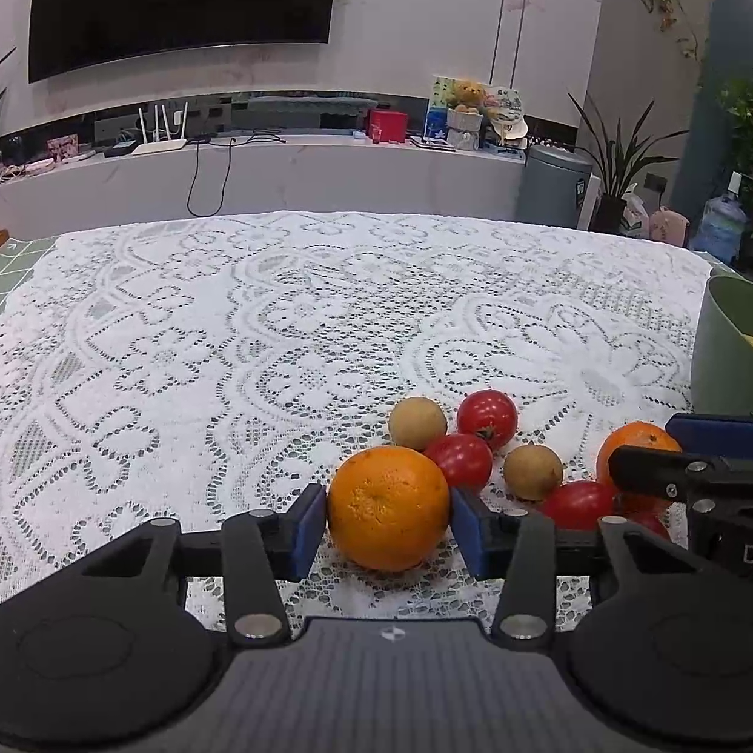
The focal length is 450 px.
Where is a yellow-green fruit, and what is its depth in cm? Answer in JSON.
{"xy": [418, 421], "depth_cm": 20.2}
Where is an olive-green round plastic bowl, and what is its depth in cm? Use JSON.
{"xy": [731, 380], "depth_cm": 19.6}
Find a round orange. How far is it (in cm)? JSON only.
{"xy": [640, 435], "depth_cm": 17.7}
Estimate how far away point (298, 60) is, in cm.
138.8
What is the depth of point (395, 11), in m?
1.32
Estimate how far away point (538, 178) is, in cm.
148.1
